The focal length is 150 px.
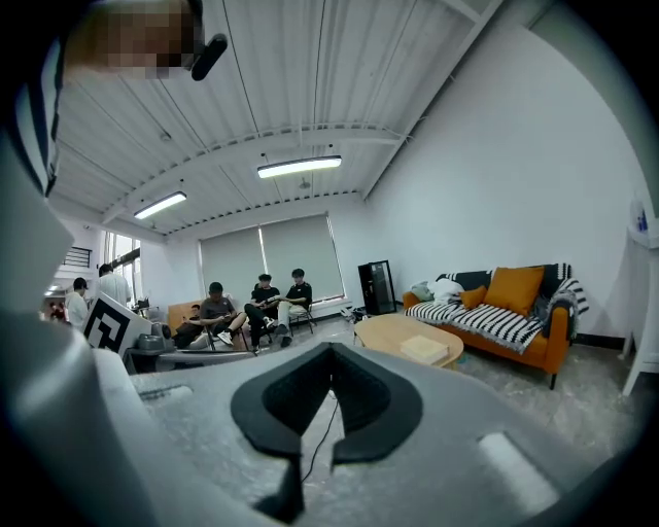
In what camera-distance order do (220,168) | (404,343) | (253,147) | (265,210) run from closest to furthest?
(404,343)
(253,147)
(220,168)
(265,210)

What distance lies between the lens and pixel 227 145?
1.496 m

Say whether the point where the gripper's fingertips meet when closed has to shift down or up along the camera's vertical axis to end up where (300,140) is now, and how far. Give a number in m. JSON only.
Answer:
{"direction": "up", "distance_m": 1.580}

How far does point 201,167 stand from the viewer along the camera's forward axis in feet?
4.824

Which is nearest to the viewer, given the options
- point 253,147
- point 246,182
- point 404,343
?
point 404,343

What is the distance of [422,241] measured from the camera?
2.201 metres

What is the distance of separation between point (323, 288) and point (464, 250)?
2831 millimetres

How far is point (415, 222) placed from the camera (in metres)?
2.275

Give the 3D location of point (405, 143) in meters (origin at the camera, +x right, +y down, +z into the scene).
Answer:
(1.161, -1.916, 1.934)

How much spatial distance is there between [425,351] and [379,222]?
320.2 cm

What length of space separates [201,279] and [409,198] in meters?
4.801

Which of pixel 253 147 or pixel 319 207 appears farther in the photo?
pixel 319 207

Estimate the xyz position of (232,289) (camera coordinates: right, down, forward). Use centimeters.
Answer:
(-235.9, 57.9, 332.5)

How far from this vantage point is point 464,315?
3.401 ft

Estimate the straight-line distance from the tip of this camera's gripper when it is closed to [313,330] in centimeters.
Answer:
294.9

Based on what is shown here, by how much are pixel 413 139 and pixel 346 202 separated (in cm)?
212.3

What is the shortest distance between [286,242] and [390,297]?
102.84 inches

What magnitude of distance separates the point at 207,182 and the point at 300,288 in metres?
2.549

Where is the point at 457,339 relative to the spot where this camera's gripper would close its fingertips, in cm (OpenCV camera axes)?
(71.6, 36.0, 57.4)

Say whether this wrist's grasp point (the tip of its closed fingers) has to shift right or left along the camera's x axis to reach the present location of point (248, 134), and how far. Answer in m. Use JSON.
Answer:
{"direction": "left", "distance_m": 1.020}

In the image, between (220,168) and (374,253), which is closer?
(220,168)

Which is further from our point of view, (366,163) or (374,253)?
(374,253)

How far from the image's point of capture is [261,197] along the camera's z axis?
298.3cm

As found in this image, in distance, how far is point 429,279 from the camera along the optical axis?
7.151 feet

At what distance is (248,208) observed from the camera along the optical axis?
10.765 ft

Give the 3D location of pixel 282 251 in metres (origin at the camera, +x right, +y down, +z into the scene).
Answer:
(-1.146, -0.327, 3.574)

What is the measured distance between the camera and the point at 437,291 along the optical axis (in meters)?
1.556
